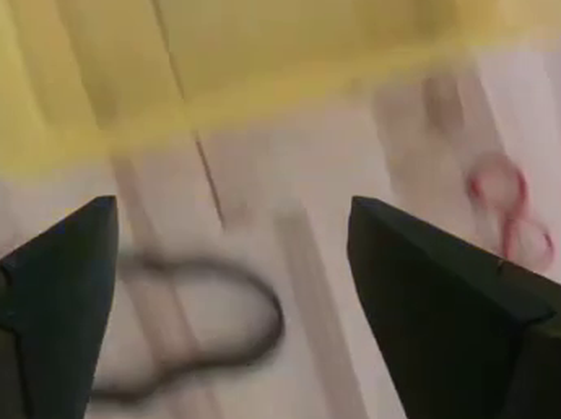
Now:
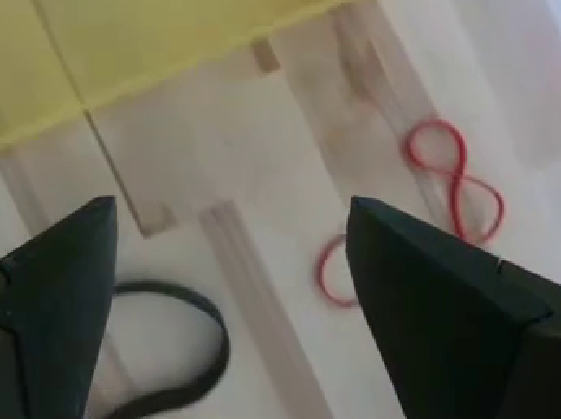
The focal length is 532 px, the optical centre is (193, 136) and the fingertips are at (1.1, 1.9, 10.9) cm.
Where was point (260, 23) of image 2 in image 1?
[356, 59]
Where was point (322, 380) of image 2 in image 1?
[358, 367]
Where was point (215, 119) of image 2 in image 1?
[301, 138]
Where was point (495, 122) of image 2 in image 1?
[559, 168]
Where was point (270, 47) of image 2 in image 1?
[361, 81]
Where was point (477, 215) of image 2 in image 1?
[525, 248]
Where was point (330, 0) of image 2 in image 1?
[425, 46]
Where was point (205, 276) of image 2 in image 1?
[270, 269]
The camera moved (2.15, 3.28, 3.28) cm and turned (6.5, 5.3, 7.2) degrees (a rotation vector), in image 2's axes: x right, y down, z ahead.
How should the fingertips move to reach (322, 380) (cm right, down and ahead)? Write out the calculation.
In image 1: (358, 367)
Lens distortion: small
Without the rotation = (358, 367) rotated by (-6.5, -5.3, -7.2) degrees = (345, 414)
Parallax in y = 414 - 380 = 34 px
Pixels from centre = 414 - 136 = 278 px
Depth = (focal length · move down - pixels from centre · move ahead) / parallax = (532 · 3.28 - 278 · 3.28) / 34 = (1744.96 - 911.84) / 34 = 833.12 / 34 = 24.5 cm
Right of the camera = (x - centre x) · depth / focal length = (322 - 193) · 24.5 / 532 = 5.9 cm
Down from the camera = (y - centre y) · depth / focal length = (380 - 136) · 24.5 / 532 = 11.2 cm
From the fingertips = (right, down, depth) - fingertips = (5.9, 11.2, 24.5) - (1.1, 1.9, 10.9) = (4.8, 9.3, 13.6) cm
If I closed now, would that point be between the fingertips? no
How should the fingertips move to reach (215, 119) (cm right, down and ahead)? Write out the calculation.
In image 1: (301, 138)
Lens distortion: small
Without the rotation = (301, 138) rotated by (-6.5, -5.3, -7.2) degrees = (254, 188)
Parallax in y = 188 - 119 = 69 px
Pixels from centre = 188 - 136 = 52 px
Depth = (focal length · move down - pixels from centre · move ahead) / parallax = (532 · 3.28 - 52 · 3.28) / 69 = (1744.96 - 170.56) / 69 = 1574.4 / 69 = 22.8 cm
Right of the camera = (x - centre x) · depth / focal length = (215 - 193) · 22.8 / 532 = 0.9 cm
Down from the camera = (y - centre y) · depth / focal length = (119 - 136) · 22.8 / 532 = -0.7 cm
From the fingertips = (right, down, depth) - fingertips = (0.9, -0.7, 22.8) - (1.1, 1.9, 10.9) = (-0.2, -2.6, 11.9) cm
If I closed now, would that point be between the fingertips? no
